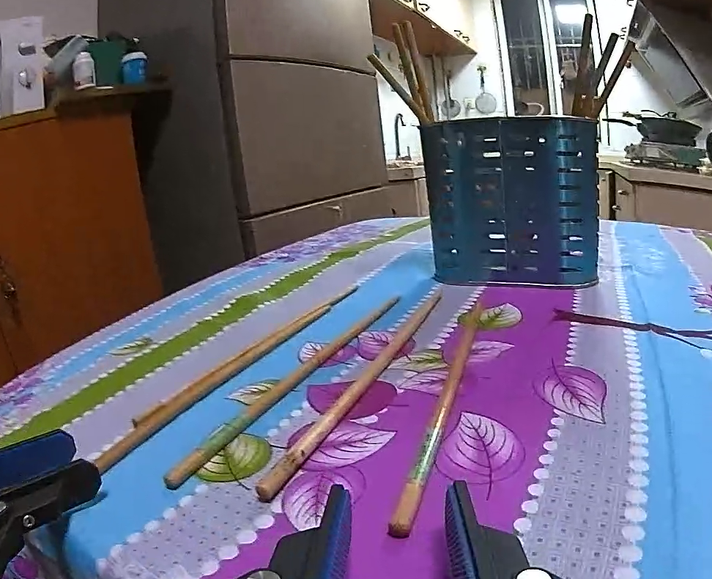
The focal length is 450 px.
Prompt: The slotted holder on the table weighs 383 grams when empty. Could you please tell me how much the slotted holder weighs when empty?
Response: It weighs 383 grams when empty.

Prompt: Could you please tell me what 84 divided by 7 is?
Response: 84 divided by 7 is 12.

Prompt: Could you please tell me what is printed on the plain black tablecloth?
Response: The tablecloth isn't plain black; it has colourful stripes with leaves printed on it.

Prompt: The surface at 231,168 closer than the surface at 269,455?
Response: no

Prompt: What's the length of the vector from the blue slotted utensil holder at 515,208 to the surface at 401,468 in cm? A rough figure will do.
Response: 25 cm

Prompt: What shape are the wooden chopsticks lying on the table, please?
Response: They are long, thin and straight, like slender rods.

Prompt: Depth of the blue slotted utensil holder at 515,208 from the viewer in cm? A rough figure will do.
Response: 34 cm

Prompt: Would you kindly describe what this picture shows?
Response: Several wooden chopsticks lie on a colourful leaf-patterned tablecloth in front of a slotted holder with more sticks in it, with gripper fingers at the edge and a kitchen behind.

